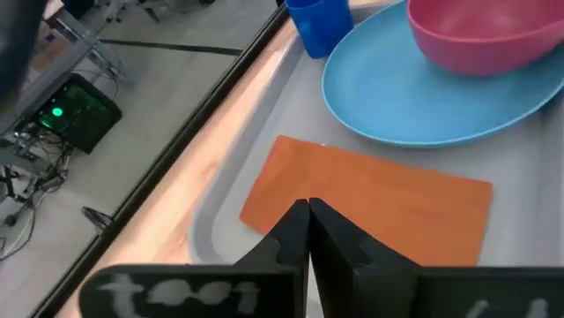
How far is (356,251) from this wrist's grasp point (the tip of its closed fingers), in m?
0.045

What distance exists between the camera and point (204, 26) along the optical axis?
2979mm

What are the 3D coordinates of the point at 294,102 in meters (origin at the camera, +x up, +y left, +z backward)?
(0.089, -0.016, -0.432)

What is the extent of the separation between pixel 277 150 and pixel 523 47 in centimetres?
25.8

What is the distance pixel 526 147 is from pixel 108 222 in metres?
0.534

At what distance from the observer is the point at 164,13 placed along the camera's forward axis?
3675mm

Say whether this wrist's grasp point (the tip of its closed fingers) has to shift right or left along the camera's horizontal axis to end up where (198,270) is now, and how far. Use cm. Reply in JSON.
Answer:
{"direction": "left", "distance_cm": 2.1}

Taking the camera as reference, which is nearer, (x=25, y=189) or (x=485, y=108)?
(x=485, y=108)

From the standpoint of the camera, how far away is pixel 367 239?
71 mm

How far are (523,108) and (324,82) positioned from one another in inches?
8.36

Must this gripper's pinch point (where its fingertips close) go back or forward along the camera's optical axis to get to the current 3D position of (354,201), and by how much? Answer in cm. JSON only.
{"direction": "forward", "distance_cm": 17.6}

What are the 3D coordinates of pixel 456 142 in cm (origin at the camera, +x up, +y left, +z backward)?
(1.8, -15.7, -25.9)

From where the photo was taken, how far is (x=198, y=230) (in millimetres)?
359

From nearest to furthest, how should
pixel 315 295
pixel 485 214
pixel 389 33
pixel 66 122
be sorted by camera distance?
pixel 485 214
pixel 315 295
pixel 389 33
pixel 66 122

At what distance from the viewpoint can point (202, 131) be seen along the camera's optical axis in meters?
0.489

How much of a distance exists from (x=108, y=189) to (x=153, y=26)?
2.474 metres

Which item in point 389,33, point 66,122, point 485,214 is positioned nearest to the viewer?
point 485,214

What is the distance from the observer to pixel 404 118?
13.15 inches

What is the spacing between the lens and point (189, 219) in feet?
1.295

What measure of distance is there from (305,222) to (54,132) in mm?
2951

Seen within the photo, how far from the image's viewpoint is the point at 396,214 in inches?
10.42

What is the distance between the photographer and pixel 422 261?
0.236m

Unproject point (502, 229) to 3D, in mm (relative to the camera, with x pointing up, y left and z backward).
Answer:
(-57, -185, -238)

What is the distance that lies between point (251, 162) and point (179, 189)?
4.97 inches

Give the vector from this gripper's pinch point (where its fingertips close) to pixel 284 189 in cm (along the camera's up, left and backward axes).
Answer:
(-1.2, 1.0, -21.8)

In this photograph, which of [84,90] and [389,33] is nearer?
[389,33]

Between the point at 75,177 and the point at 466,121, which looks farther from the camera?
the point at 75,177
